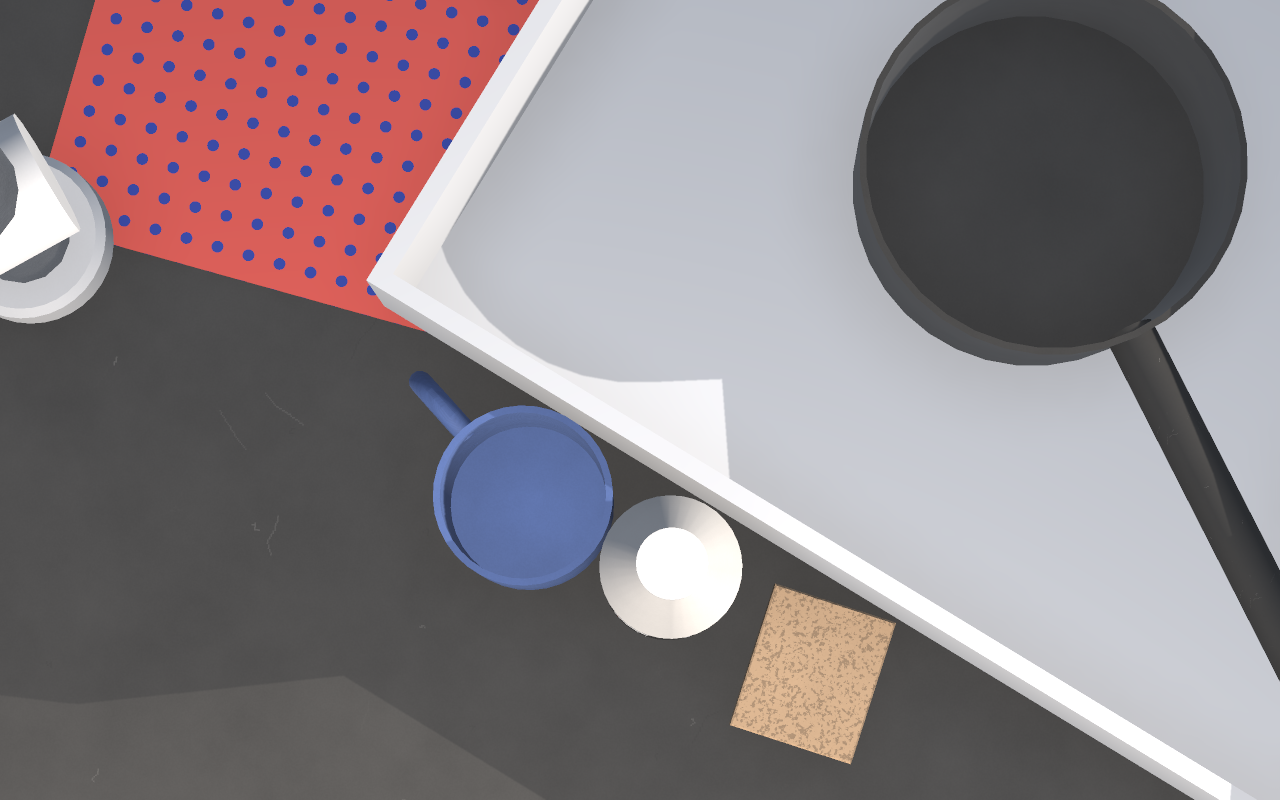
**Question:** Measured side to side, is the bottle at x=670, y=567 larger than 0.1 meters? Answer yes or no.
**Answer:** no

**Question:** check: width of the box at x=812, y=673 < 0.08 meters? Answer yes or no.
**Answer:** yes

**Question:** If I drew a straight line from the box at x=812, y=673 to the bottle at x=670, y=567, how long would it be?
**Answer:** 0.17 meters

